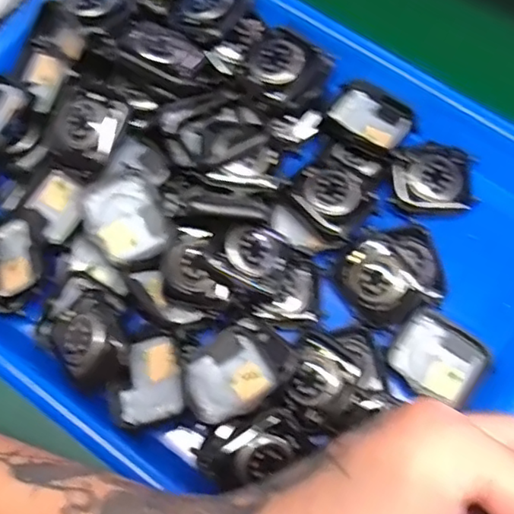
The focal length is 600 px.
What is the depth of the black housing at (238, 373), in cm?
28.2
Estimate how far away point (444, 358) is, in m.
0.288
